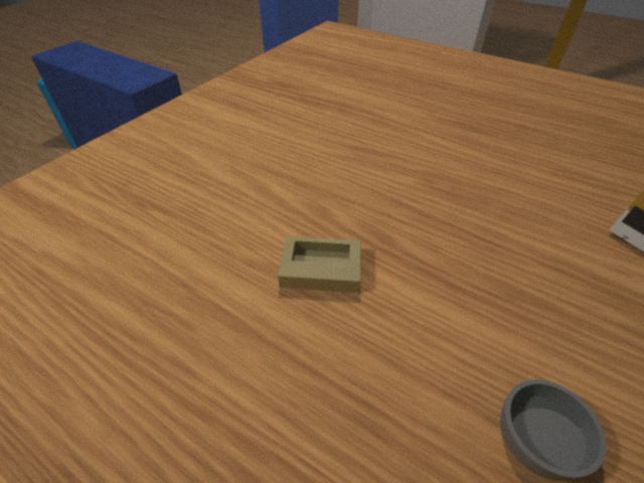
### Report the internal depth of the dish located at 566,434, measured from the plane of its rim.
approximately 14 mm

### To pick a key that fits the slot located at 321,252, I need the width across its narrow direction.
approximately 24 mm

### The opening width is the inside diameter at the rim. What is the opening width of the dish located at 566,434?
approximately 53 mm

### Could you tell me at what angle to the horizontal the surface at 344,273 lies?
approximately 0 deg

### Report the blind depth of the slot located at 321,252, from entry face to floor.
approximately 11 mm

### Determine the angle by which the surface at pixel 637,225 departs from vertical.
approximately 12 deg

